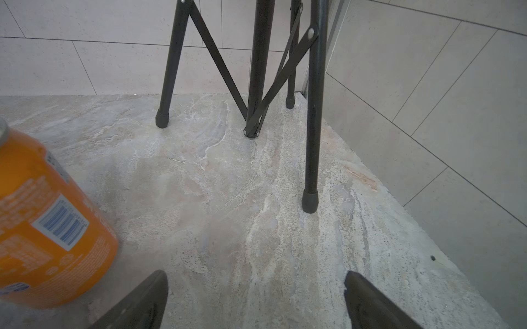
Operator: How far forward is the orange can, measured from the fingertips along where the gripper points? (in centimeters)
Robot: 1.9 cm
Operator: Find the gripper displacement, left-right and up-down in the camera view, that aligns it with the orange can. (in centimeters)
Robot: left: 11.9 cm, then up: 0.8 cm
